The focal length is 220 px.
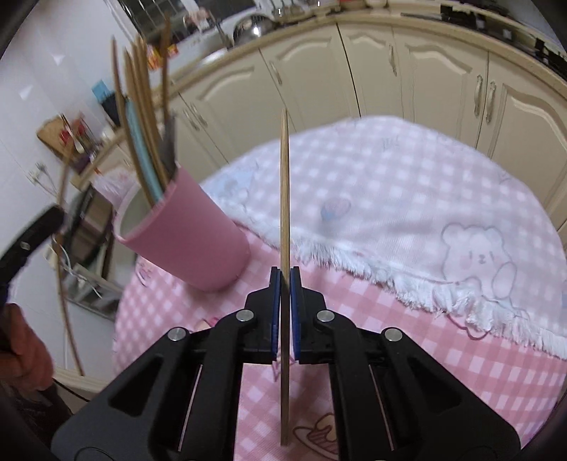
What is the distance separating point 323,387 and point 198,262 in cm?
13.9

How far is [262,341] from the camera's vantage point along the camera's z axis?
68mm

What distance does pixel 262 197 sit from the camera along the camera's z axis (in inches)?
9.90

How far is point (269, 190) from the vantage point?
253 millimetres

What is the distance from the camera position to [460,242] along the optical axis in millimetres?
137

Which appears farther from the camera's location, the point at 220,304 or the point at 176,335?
the point at 220,304

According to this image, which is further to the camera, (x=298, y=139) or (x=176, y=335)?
(x=298, y=139)

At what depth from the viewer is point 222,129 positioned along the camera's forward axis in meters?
1.032

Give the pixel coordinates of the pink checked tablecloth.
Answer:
(472, 366)

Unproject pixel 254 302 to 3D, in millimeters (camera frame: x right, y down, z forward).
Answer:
(-13, 36, 90)

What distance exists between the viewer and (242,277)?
0.203m

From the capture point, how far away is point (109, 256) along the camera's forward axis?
70.9 cm

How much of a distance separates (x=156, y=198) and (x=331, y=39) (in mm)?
1163

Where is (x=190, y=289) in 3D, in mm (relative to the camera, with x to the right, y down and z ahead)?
(-104, 79, 217)

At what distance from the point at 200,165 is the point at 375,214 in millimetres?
1145

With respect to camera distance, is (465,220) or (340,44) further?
(340,44)

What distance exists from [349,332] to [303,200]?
0.169 metres

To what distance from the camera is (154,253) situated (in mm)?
141
